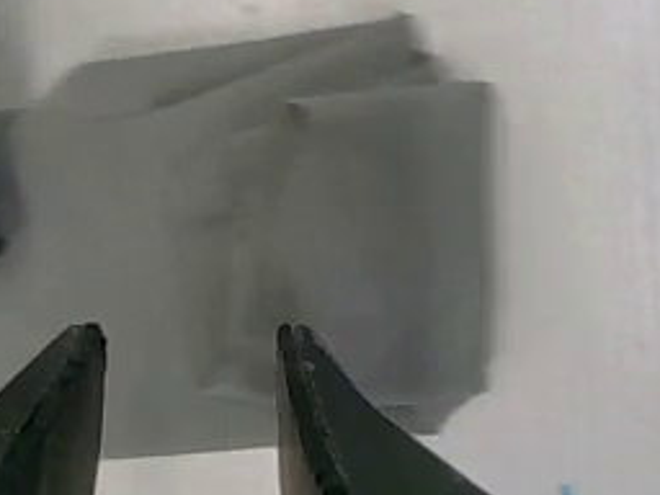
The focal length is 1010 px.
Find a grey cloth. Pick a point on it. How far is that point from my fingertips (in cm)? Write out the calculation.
Where the fingertips would meet: pixel (193, 339), depth ≈ 14.8 cm
Grey cloth: pixel (199, 197), depth ≈ 22.1 cm
Forward = object depth - fingertip depth = 22.1 - 14.8 = 7.3 cm
Right of the fingertips ≈ -0.3 cm
Down from the fingertips ≈ -1.9 cm
Straight-line distance = √(forward² + right² + down²) = √(7.3² + (-0.3)² + (-1.9)²) = 7.5 cm
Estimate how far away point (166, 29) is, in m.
0.218
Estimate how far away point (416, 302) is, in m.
0.212
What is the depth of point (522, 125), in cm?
20.3
